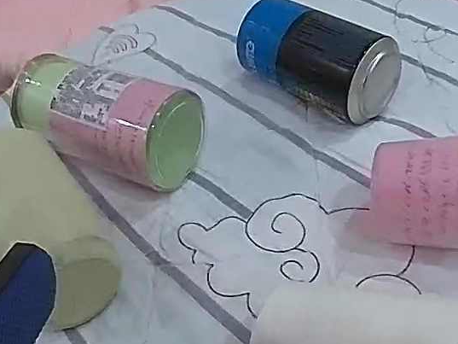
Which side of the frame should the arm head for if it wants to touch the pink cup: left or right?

right

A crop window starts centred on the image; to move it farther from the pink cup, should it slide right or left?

left

